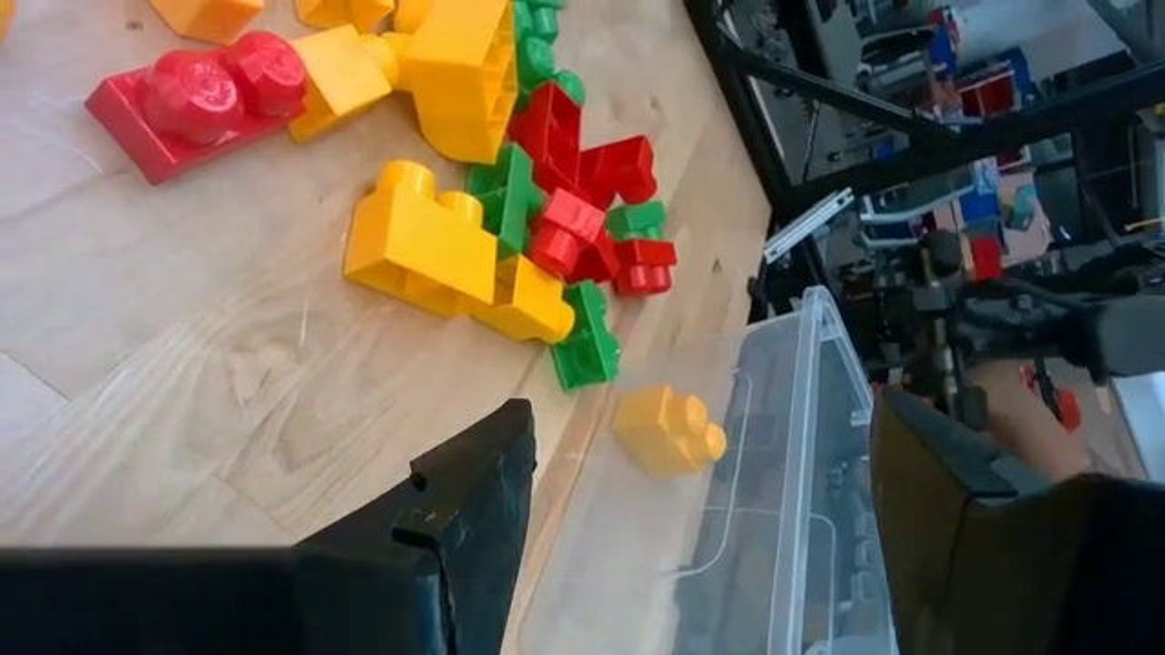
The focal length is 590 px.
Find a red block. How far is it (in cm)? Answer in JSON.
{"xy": [184, 110], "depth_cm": 19.4}
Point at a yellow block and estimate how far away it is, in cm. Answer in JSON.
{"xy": [423, 248], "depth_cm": 26.7}
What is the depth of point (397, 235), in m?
0.26
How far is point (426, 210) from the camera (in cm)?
27.3
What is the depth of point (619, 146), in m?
0.40
